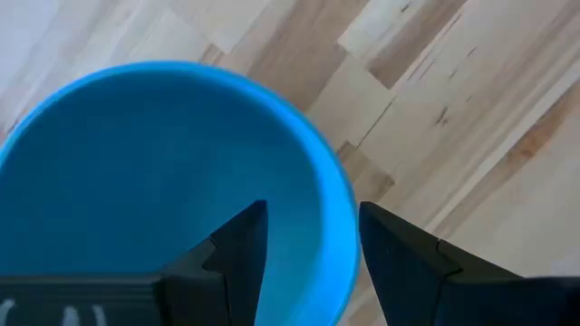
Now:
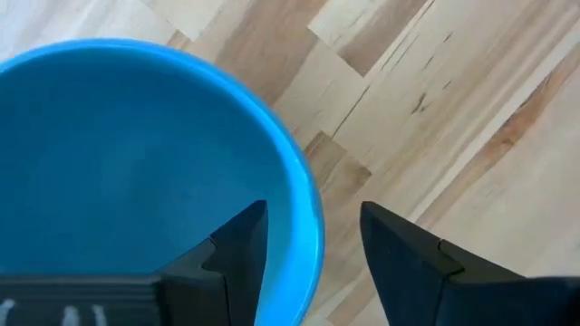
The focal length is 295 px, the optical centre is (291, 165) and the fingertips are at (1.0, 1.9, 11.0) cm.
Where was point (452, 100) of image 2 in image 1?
[474, 112]
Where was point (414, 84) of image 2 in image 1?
[438, 96]
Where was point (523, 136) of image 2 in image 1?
[541, 148]
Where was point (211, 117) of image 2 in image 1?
[246, 127]
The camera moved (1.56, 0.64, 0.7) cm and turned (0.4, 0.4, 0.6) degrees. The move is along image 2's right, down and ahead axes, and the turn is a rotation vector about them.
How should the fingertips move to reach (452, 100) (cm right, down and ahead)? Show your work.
In image 1: (474, 112)
Lens distortion: small
Without the rotation = (474, 112) rotated by (-0.4, -0.4, -0.6) degrees = (470, 112)
Parallax in x = 470 - 452 = 18 px
Pixels from centre = 470 - 291 = 179 px
Depth = (focal length * move right - pixels from centre * move ahead) / parallax = (295 * 1.56 - 179 * 0.7) / 18 = (460.2 - 125.3) / 18 = 334.9 / 18 = 18.6 cm
Right of the camera ~ 10.3 cm
Down from the camera ~ -4.2 cm
From the fingertips = (right, down, depth) - fingertips = (10.3, -4.2, 18.6) - (1.0, 1.9, 11.0) = (9.3, -6.1, 7.6) cm
Between the fingers? no
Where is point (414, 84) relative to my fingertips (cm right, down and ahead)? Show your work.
In image 1: (438, 96)
Lens distortion: small
Without the rotation = (438, 96) rotated by (-0.4, -0.4, -0.6) degrees = (434, 97)
Parallax in x = 434 - 414 = 20 px
Pixels from centre = 434 - 291 = 143 px
Depth = (focal length * move right - pixels from centre * move ahead) / parallax = (295 * 1.56 - 143 * 0.7) / 20 = (460.2 - 100.1) / 20 = 360.1 / 20 = 18.0 cm
Right of the camera = (x - centre x) * depth / focal length = (414 - 291) * 18.0 / 295 = 7.5 cm
Down from the camera = (y - centre y) * depth / focal length = (84 - 165) * 18.0 / 295 = -4.9 cm
From the fingertips = (right, down, depth) - fingertips = (7.5, -4.9, 18.0) - (1.0, 1.9, 11.0) = (6.5, -6.8, 7.0) cm
Between the fingers? no
